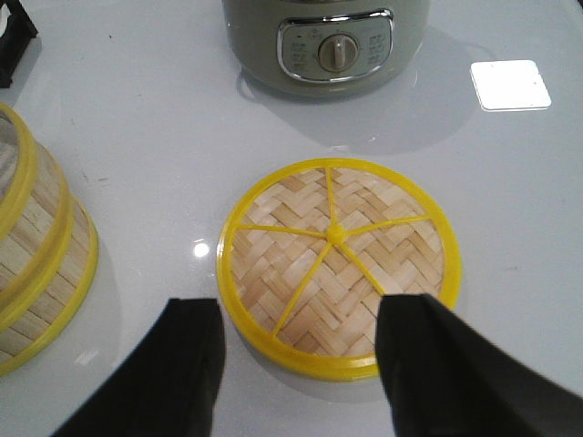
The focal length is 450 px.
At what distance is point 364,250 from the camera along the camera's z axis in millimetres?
389

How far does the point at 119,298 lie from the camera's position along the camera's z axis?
1.376ft

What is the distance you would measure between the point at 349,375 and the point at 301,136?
0.900 feet

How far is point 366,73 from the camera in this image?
491mm

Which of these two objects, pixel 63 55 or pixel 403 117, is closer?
pixel 403 117

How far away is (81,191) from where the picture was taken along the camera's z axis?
0.494 m

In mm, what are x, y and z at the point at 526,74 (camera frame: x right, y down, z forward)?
(291, -163, 552)

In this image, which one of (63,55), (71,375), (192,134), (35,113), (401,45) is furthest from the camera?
(63,55)

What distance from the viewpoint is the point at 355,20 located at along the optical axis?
44.1 cm

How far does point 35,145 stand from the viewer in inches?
14.96

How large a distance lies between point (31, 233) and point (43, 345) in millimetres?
107

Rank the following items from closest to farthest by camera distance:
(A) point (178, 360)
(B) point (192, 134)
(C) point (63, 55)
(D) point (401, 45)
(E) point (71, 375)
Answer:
(A) point (178, 360)
(E) point (71, 375)
(D) point (401, 45)
(B) point (192, 134)
(C) point (63, 55)

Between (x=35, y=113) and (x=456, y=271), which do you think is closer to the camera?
(x=456, y=271)

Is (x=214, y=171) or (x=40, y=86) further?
(x=40, y=86)

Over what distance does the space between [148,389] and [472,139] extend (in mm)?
493

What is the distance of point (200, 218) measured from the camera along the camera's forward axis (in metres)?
0.465

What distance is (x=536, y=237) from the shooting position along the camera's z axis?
0.427 m

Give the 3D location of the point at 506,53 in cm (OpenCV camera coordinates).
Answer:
(27.7, -19.7, 57.6)

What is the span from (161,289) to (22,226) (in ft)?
0.433

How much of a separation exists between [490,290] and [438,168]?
14.2cm

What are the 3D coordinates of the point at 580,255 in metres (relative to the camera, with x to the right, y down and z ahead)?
(0.266, 0.043, 0.413)

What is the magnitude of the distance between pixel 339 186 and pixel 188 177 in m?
0.171

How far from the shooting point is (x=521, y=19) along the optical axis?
0.613 meters
